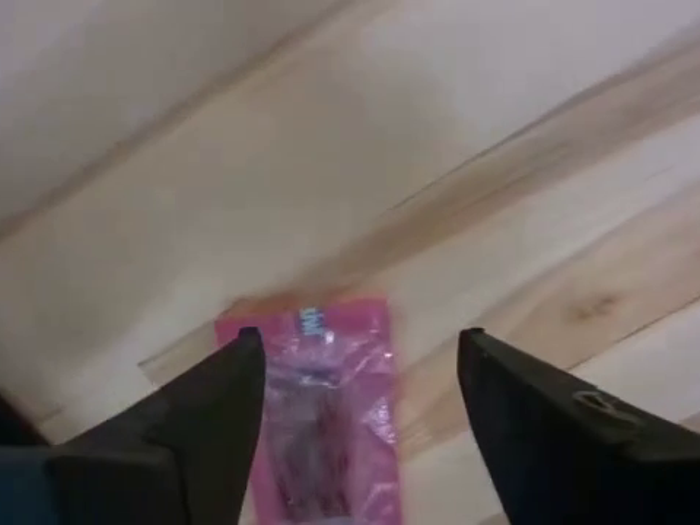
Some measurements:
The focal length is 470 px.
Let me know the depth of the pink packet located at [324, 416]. Around 17.0cm.
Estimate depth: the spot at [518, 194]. Around 14.9cm.
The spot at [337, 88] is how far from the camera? Around 13.2cm.
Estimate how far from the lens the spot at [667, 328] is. Around 17.3cm.
